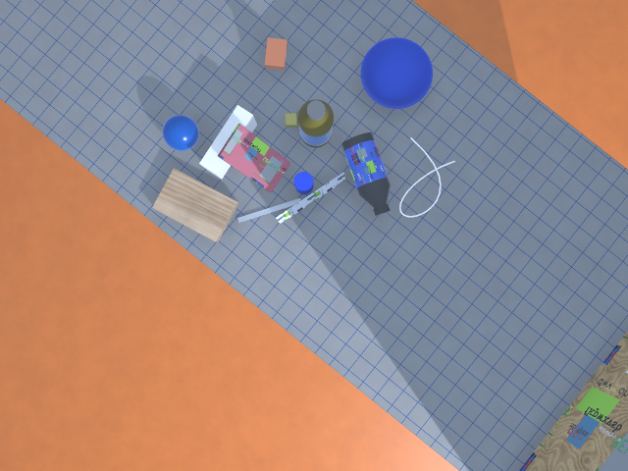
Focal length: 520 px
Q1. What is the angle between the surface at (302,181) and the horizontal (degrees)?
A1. 0

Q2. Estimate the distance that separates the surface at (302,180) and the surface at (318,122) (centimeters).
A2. 11.8

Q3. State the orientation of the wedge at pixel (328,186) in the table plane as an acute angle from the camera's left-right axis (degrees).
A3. 34

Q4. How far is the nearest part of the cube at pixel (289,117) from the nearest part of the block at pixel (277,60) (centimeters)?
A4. 8.9

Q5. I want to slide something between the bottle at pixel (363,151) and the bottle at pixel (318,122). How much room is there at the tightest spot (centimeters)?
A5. 2.6

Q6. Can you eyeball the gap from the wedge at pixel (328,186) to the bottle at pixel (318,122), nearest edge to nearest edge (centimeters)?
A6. 6.9

